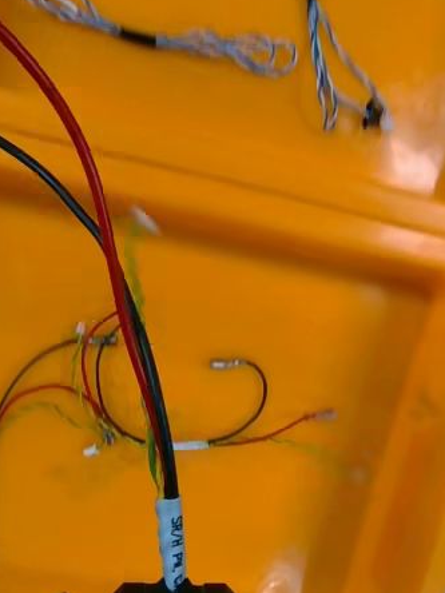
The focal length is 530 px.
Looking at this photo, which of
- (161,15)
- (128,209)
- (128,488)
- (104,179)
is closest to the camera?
(104,179)

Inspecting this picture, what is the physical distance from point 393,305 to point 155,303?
14.1 centimetres

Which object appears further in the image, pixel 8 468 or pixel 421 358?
pixel 421 358

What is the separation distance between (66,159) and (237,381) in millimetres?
158

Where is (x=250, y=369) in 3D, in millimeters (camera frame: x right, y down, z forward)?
(16, 44, 313)

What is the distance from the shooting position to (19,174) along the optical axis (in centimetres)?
23.9

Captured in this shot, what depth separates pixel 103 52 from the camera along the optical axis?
284 millimetres

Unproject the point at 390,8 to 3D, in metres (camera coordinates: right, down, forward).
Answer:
(0.090, -0.154, 0.305)

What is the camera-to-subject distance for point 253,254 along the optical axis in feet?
1.005

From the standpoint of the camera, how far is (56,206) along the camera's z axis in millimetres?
288

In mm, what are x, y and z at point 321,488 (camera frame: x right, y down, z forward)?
(62, 121, 328)

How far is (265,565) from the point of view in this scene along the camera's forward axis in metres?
0.328

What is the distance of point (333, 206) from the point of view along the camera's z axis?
0.247 m

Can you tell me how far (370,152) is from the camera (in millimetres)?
312

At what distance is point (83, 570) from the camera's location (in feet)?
1.016

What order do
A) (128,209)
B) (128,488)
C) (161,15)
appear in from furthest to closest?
1. (128,488)
2. (161,15)
3. (128,209)

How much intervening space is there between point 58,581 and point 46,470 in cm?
7.5

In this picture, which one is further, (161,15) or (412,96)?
(412,96)

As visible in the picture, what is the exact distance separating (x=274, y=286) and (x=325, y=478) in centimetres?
12.6

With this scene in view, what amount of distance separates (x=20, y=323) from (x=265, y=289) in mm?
141

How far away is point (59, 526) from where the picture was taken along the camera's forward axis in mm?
305

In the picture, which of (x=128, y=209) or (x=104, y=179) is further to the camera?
(x=128, y=209)

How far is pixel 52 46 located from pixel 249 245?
14.8 cm
